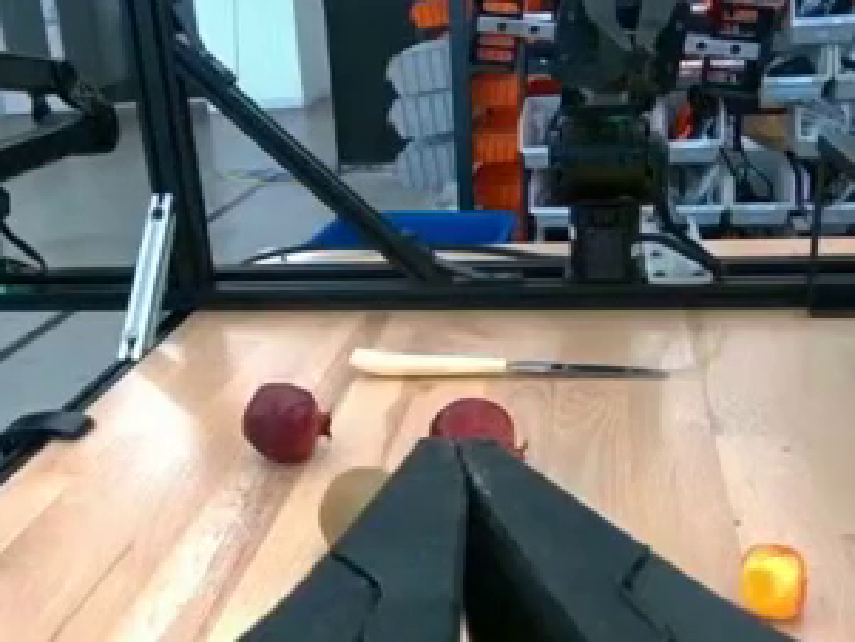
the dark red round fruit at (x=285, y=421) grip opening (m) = 0.05
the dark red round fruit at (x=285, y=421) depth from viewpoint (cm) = 54
